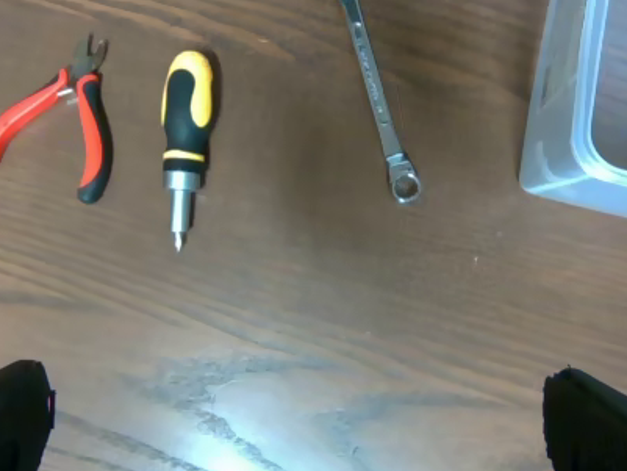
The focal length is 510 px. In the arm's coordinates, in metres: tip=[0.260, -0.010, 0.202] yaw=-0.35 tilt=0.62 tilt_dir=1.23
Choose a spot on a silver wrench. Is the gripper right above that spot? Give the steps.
Silver wrench: at (374, 85)
Spot straight below the gripper: (299, 328)
Error right in the image ≈ 0.046 m
Error up in the image ≈ 0.151 m
Image right, in the arm's axes = (cos(yaw), sin(yaw)) = (cos(-0.35), sin(-0.35)) = (0.939, -0.343)
Image up, in the arm's axes = (-sin(yaw), cos(yaw)) = (0.343, 0.939)
Move = error right × image right + error up × image up = 0.046 × (0.939, -0.343) + 0.151 × (0.343, 0.939) = (0.095, 0.126) m
Goal = tip + move = (0.260, -0.010) + (0.095, 0.126) = (0.355, 0.116) m
Distance to move = √(0.095² + 0.126²) = 0.158 m
Lined up (within 0.02 m)? 0.158 ≥ 0.02, so no
